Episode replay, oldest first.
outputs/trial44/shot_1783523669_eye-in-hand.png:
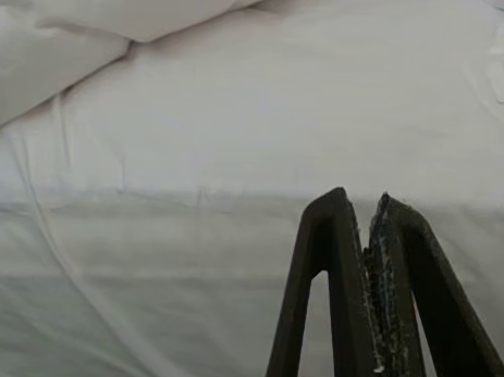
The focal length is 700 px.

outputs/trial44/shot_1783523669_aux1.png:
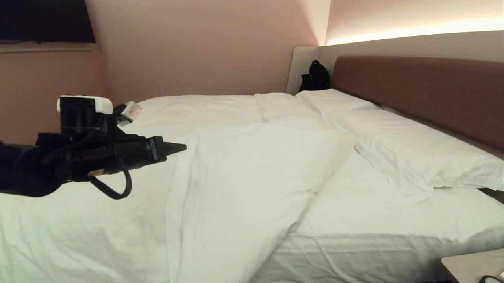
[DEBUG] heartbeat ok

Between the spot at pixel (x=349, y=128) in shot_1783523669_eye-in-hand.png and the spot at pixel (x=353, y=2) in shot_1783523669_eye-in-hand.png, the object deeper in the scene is the spot at pixel (x=353, y=2) in shot_1783523669_eye-in-hand.png.
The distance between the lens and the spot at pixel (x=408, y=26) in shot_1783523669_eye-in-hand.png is 590 mm.
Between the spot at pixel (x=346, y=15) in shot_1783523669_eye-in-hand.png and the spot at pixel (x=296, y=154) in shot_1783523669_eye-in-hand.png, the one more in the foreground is the spot at pixel (x=296, y=154) in shot_1783523669_eye-in-hand.png.
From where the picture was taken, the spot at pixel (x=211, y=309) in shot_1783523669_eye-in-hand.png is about 462 mm away.
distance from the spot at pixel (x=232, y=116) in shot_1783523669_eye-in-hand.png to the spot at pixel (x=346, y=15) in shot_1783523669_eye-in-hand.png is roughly 191 mm
